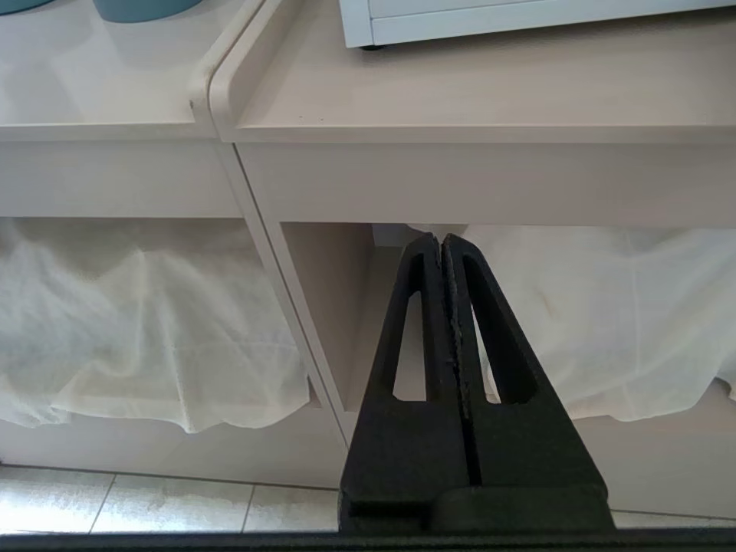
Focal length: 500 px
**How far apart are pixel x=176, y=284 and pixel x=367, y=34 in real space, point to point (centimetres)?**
I'd say 46.1 cm.

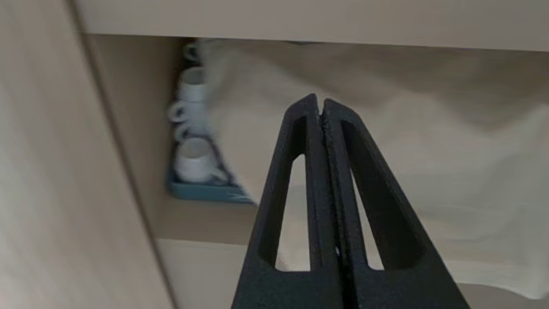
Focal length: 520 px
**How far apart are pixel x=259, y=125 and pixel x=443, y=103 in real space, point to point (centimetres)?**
I'd say 27.0 cm.

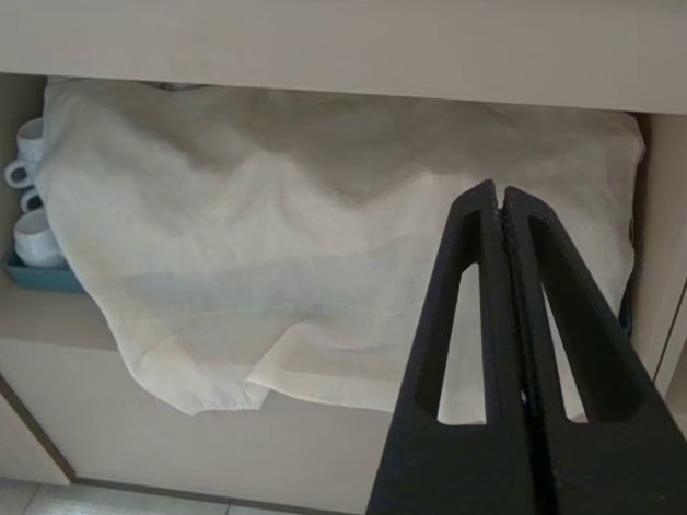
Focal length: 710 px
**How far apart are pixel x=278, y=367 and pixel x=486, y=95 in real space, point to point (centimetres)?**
I'd say 44.9 cm.

